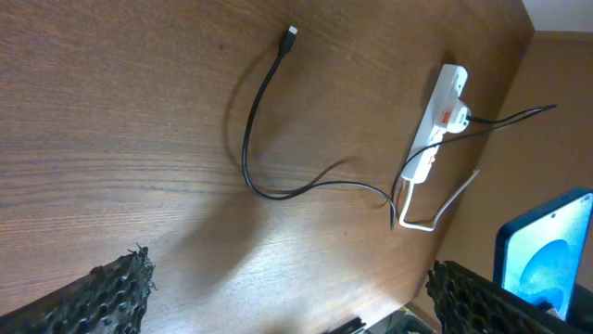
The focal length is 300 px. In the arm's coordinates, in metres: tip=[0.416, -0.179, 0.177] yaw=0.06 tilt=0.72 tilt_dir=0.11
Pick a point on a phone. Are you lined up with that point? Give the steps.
Phone: at (540, 239)
Where the gripper would land if lowered straight down: (131, 133)
Offset right in the picture ≈ 0.169 m
Offset up in the picture ≈ -0.048 m
Picture right, in the arm's axes = (cos(yaw), sin(yaw)) = (cos(0.06), sin(0.06)) = (0.998, 0.060)
Picture up, in the arm's axes = (-sin(yaw), cos(yaw)) = (-0.060, 0.998)
Move = offset right × picture right + offset up × picture up = 0.169 × (0.998, 0.060) + (-0.048) × (-0.060, 0.998) = (0.172, -0.038) m
New position = tip + move = (0.416, -0.179) + (0.172, -0.038) = (0.588, -0.217) m
Distance to move = √(0.172² + (-0.038)²) = 0.176 m
Lined up (within 0.02 m)? 0.176 ≥ 0.02, so no
